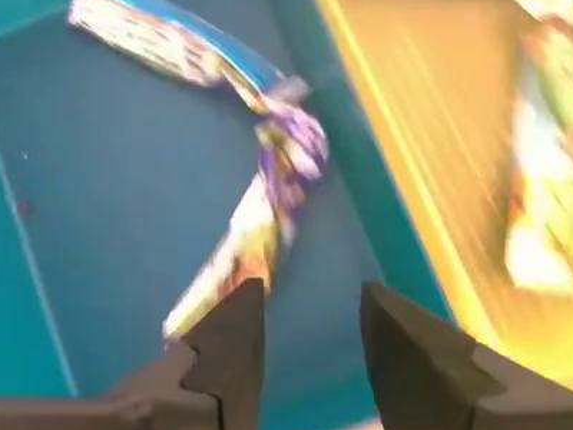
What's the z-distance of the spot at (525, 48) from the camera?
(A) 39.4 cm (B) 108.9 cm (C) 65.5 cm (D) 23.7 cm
(D)

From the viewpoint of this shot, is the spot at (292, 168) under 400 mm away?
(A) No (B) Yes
(B)

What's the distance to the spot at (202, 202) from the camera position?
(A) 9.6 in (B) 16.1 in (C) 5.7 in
(A)

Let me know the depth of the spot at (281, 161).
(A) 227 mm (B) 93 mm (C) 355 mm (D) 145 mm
(A)

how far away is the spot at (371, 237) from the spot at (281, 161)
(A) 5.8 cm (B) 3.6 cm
(A)

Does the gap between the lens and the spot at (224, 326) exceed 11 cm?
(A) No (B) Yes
(A)

